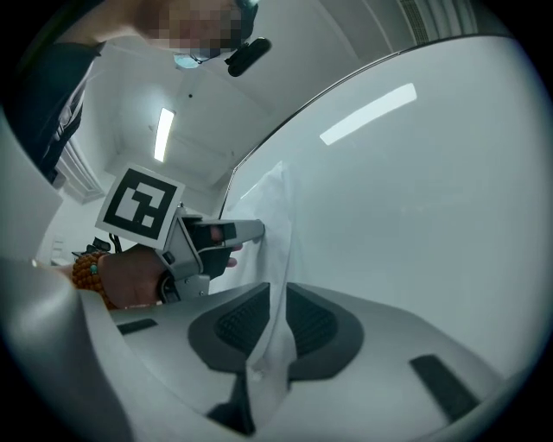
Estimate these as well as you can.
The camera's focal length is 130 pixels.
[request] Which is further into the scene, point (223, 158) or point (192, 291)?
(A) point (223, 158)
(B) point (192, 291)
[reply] A
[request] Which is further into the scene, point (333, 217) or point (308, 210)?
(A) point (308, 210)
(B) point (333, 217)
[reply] A
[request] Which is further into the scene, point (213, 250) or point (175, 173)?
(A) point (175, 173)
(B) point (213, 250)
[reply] A
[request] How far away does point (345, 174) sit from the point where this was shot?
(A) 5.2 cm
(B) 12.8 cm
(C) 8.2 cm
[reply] B
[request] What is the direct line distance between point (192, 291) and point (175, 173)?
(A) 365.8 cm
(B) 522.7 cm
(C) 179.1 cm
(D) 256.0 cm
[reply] A
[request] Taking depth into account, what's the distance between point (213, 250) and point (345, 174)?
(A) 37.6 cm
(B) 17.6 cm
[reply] B
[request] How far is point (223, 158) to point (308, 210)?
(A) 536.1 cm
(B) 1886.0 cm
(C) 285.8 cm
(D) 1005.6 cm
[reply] C
